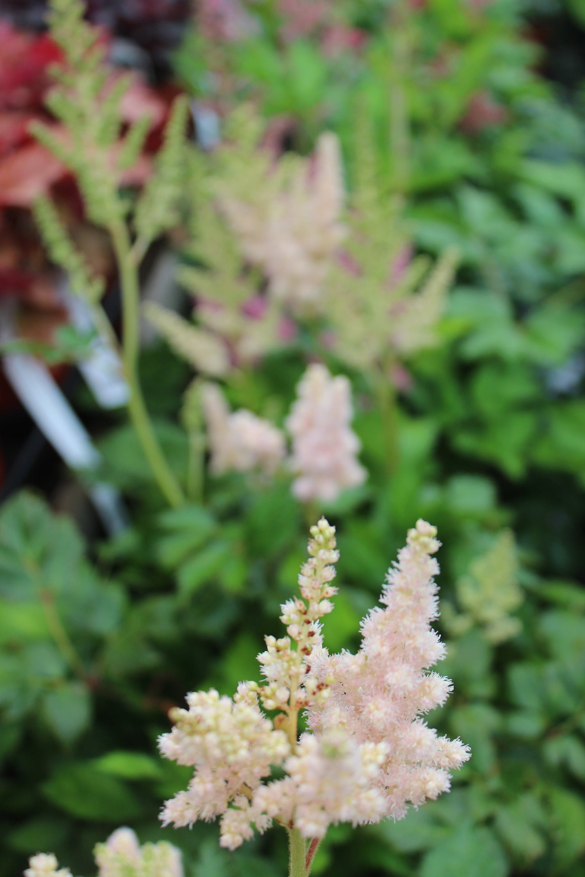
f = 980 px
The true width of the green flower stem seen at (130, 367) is 0.5 centimetres.
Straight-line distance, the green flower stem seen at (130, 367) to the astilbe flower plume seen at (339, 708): 25.0 centimetres.
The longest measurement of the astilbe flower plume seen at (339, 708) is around 9.4 centimetres.
